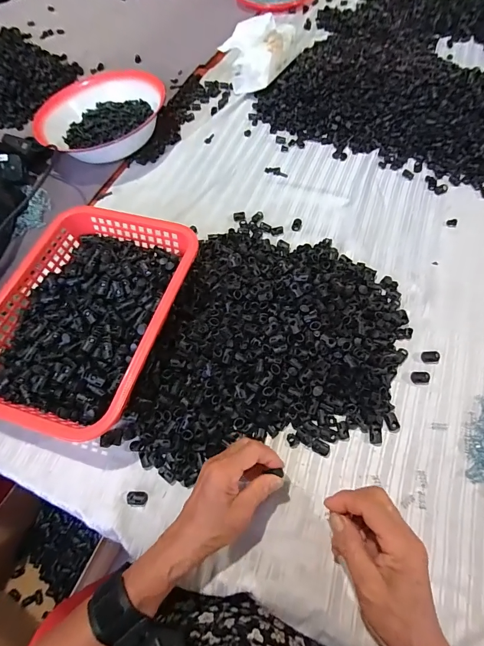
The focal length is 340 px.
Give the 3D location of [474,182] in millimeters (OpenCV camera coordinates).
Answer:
(392, -237, 578)

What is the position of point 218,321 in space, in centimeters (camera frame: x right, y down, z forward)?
(-3.0, -0.2, 43.0)

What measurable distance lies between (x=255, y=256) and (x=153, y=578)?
1.278 ft

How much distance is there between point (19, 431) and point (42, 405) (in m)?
0.07

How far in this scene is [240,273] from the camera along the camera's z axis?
0.46 meters

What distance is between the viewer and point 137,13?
0.99 metres

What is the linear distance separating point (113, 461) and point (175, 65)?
0.89m

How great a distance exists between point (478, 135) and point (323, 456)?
0.60m

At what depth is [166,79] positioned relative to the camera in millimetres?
791

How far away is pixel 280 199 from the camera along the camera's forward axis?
1.966 ft

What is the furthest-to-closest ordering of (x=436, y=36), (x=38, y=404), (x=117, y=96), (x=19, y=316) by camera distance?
(x=436, y=36) > (x=117, y=96) > (x=19, y=316) > (x=38, y=404)

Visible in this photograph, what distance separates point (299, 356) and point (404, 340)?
0.15 meters

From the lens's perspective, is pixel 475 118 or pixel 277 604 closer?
pixel 277 604

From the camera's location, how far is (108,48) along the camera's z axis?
89.2 cm

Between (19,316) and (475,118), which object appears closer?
(19,316)

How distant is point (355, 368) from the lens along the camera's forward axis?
41.2cm

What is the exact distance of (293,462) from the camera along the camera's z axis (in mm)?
394

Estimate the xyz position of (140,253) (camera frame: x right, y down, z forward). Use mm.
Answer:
(-143, -98, 484)

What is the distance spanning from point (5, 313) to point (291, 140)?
1.869ft

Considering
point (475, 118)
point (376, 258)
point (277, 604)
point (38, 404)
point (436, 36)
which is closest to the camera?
point (277, 604)

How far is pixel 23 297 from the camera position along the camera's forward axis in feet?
1.48

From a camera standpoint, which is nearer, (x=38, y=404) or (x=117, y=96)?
(x=38, y=404)

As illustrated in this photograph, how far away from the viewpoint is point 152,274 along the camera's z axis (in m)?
0.46
